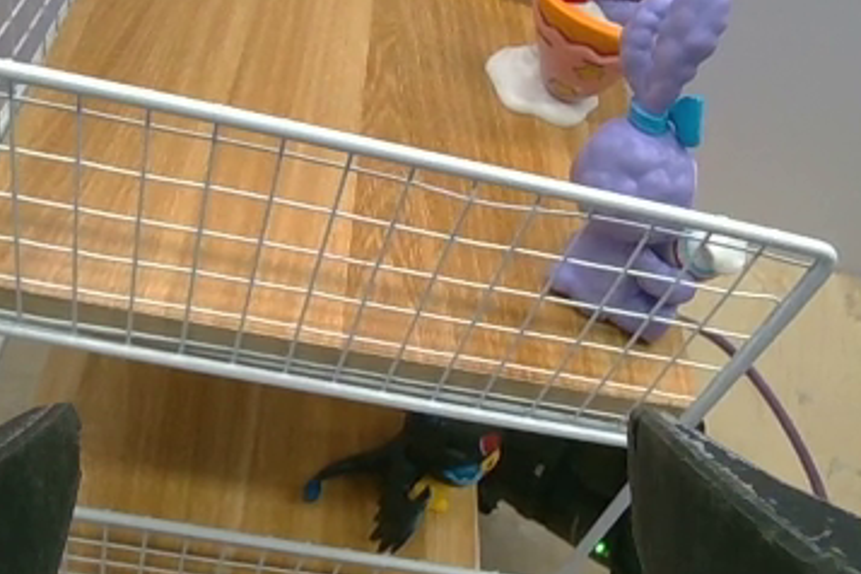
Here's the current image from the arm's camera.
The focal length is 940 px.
the purple bunny located at (x=645, y=141) left/right of gripper: right
distance camera to the purple bunny located at (x=645, y=141): 22.6 cm
